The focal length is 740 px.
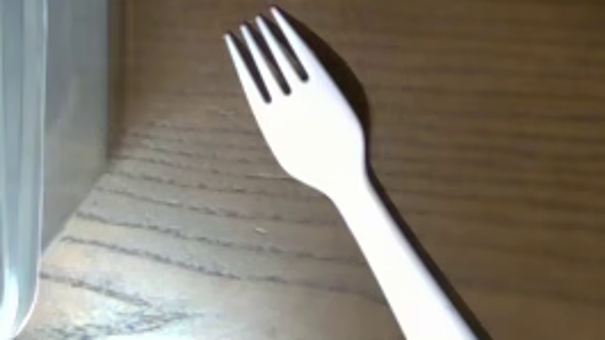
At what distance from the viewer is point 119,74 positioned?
220 millimetres

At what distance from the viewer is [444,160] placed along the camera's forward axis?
225 millimetres

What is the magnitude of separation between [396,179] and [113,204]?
8.8 cm

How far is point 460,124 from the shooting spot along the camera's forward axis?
0.731ft

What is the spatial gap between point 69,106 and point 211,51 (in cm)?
4.7

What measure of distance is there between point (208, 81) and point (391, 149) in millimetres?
58

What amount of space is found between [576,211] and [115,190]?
0.454 ft

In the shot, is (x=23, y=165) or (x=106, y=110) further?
(x=106, y=110)

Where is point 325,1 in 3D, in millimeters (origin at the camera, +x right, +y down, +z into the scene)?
(6, -49, 215)

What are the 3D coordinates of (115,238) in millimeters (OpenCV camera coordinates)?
(-60, 22, 231)

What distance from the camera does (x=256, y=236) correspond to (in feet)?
0.76

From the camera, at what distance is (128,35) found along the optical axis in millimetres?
218

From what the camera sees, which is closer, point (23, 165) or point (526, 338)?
point (23, 165)

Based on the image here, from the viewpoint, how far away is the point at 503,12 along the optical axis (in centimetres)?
21.6

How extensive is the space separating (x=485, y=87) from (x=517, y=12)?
23 millimetres

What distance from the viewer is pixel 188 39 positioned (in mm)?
218

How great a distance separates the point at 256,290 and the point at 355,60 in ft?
0.26

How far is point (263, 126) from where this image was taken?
0.22 metres

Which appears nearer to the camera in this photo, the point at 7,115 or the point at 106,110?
the point at 7,115

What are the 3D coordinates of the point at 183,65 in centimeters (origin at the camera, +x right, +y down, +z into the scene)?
(-3.6, -3.2, 21.9)

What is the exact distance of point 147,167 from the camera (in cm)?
22.6
